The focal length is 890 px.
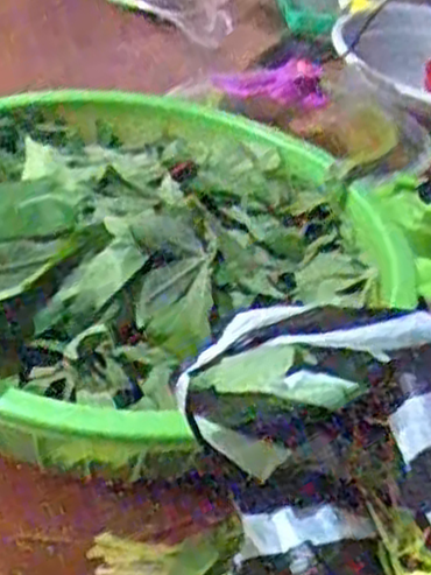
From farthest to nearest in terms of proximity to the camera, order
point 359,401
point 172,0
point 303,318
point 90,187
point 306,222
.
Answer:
point 172,0 → point 306,222 → point 90,187 → point 359,401 → point 303,318

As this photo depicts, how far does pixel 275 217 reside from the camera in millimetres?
802

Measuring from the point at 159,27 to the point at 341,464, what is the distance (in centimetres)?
99.1

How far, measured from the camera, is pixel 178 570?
562 mm

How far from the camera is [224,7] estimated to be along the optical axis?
4.691 ft

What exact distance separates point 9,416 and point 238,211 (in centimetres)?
35.7

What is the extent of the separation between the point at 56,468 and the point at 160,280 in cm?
14.6

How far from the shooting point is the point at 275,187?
81.2 cm

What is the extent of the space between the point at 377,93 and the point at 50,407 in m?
0.736

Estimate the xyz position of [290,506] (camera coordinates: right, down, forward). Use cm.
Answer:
(4.6, 13.5, 55.8)

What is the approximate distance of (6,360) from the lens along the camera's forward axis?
599 mm

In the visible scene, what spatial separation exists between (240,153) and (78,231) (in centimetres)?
25.9

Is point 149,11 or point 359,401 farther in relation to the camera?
point 149,11

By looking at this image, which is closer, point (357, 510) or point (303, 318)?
point (303, 318)

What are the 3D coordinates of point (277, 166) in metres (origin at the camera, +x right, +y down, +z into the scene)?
(0.056, -0.110, 0.817)

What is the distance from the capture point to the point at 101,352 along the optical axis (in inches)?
23.58

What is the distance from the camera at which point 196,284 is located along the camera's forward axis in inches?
24.67

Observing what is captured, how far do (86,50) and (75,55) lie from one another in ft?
0.066

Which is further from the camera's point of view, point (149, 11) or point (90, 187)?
point (149, 11)

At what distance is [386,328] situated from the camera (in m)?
0.507

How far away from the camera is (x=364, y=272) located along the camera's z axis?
2.406 ft

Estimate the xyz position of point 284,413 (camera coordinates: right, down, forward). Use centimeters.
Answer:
(4.1, 7.5, 54.0)

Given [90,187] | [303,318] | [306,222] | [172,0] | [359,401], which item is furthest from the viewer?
[172,0]
